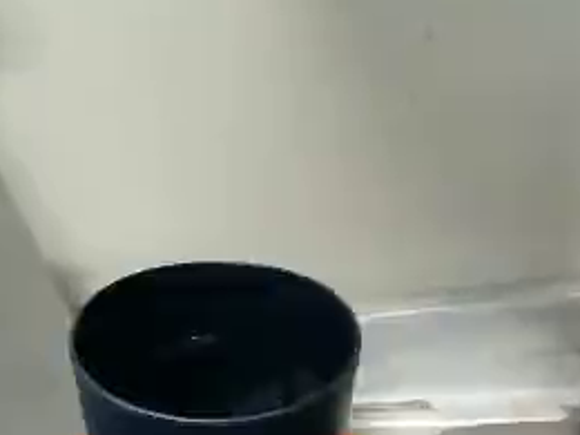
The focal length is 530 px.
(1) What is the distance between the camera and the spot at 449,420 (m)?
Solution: Relative to the camera, the spot at 449,420 sits at a depth of 0.473 m.
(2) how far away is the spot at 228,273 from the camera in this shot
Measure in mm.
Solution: The distance from the camera to the spot at 228,273 is 179 mm.
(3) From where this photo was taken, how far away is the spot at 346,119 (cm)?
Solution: In this image, the depth of the spot at 346,119 is roughly 47.7 cm.
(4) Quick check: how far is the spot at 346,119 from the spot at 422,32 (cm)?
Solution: The real-world distance between the spot at 346,119 and the spot at 422,32 is approximately 7.8 cm.
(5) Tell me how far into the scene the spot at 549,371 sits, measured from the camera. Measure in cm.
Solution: From the lens, the spot at 549,371 is about 47.9 cm away.
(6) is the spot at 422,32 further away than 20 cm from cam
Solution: yep
